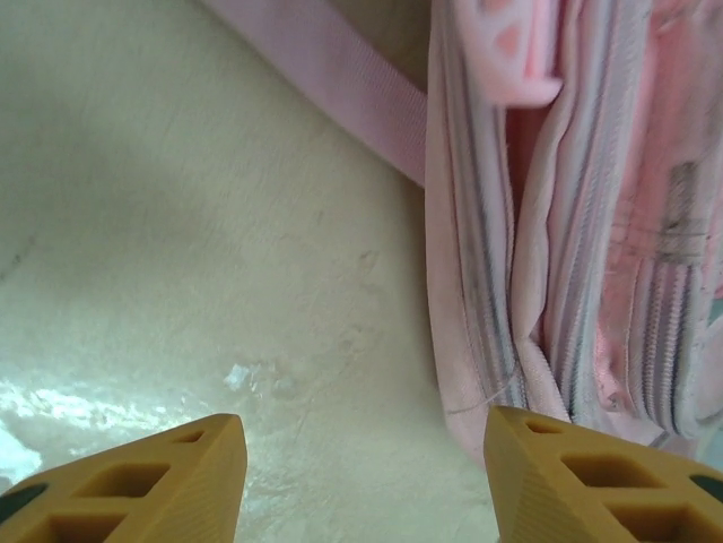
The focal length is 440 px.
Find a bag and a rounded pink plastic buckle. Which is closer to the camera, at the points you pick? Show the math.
Bag: pixel (566, 158), depth ≈ 13.1 cm
Rounded pink plastic buckle: pixel (508, 34), depth ≈ 11.1 cm
Depths: 11.1 < 13.1
Closer to the camera: rounded pink plastic buckle
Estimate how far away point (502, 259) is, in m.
0.146
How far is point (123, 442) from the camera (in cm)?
13.4
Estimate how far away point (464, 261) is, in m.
0.150
